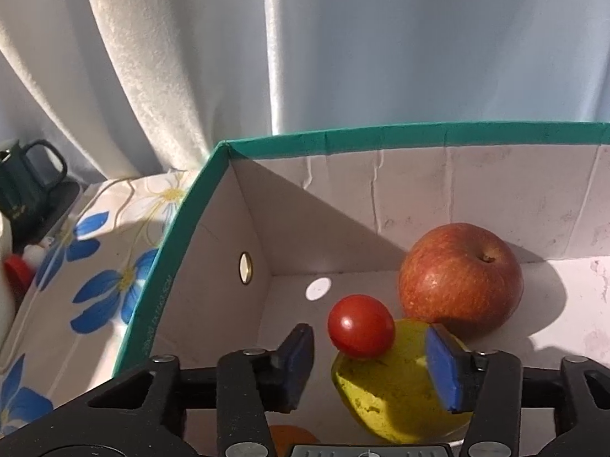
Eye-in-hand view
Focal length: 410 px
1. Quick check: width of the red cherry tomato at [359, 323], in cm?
2.5
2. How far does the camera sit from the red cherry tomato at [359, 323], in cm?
14.5
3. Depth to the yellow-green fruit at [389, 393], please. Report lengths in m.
0.151
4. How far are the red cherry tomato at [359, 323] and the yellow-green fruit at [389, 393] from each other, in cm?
3.2
